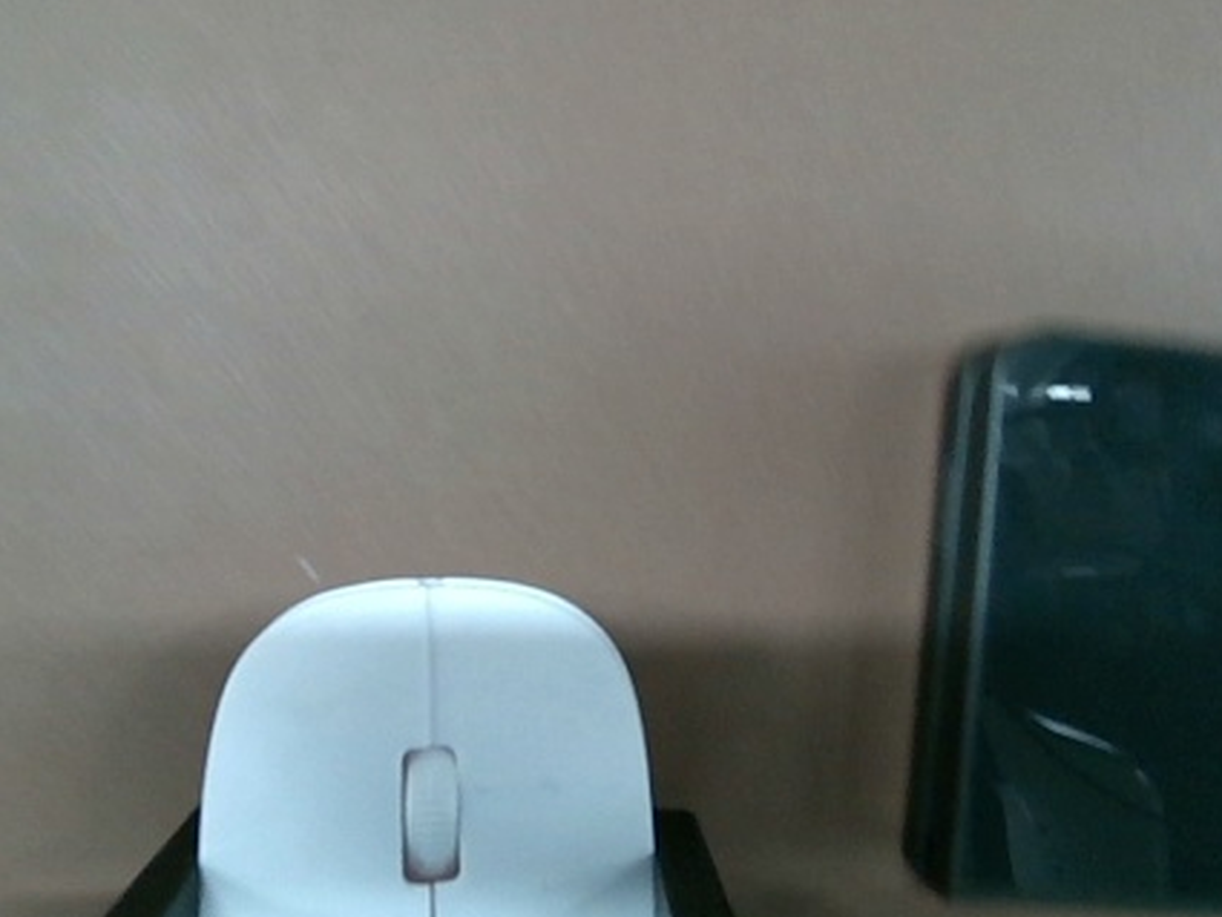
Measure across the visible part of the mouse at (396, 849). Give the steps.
Actual size ≈ 5.7 cm
Opposite edges: (199, 849), (651, 849)
Apparent size = 651 - 199 = 452 px
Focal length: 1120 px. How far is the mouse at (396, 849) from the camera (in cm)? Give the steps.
Distance from the camera = focal length · actual size / apparent size = 1120 · 5.7 / 452 = 14.1 cm
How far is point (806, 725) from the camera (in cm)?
17.1
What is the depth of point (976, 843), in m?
0.156
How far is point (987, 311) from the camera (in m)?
0.175
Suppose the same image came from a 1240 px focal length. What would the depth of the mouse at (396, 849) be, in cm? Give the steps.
Distance from the camera = focal length · actual size / apparent size = 1240 · 5.7 / 452 = 15.6 cm
